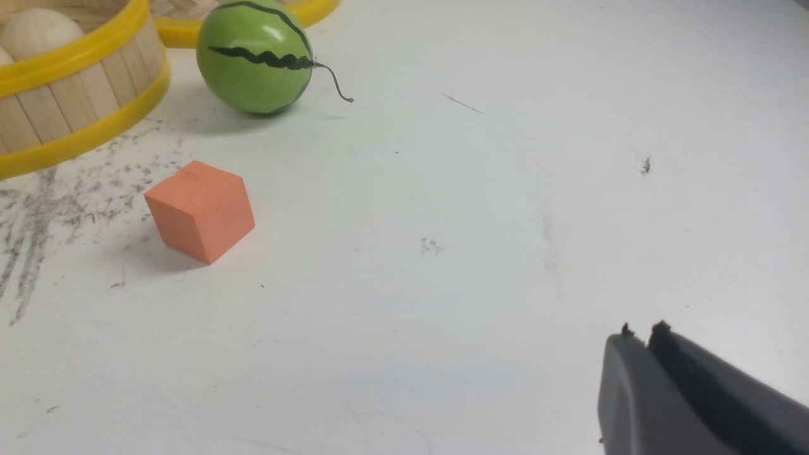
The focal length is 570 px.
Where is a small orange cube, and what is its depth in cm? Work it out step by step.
Pixel: (198, 201)
Edges: (162, 238), (244, 184)
Apparent span = sqrt((244 - 162)**2 + (238 - 184)**2) = 98 px
Physical span ~ 5.4 cm
Depth = focal length * physical span / apparent span = 570 * 5.4 / 98 = 31.4 cm
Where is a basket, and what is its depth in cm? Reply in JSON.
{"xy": [83, 90], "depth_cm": 36.5}
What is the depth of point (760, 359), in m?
0.255
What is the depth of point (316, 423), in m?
0.237
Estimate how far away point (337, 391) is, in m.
0.247
